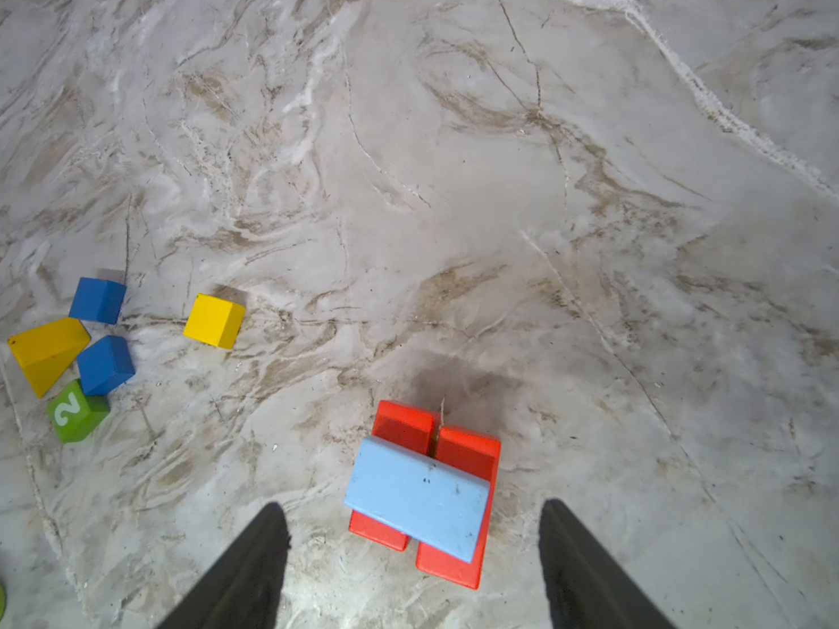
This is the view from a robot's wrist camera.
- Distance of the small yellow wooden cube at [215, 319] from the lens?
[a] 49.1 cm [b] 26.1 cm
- b
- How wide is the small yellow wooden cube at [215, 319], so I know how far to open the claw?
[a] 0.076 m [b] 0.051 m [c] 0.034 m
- c
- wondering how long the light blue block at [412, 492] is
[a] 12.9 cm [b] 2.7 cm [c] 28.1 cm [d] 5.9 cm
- d
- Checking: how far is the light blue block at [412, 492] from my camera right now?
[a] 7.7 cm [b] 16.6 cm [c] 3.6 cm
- b
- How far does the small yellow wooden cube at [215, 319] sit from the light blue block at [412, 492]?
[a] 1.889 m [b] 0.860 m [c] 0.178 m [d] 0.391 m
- c
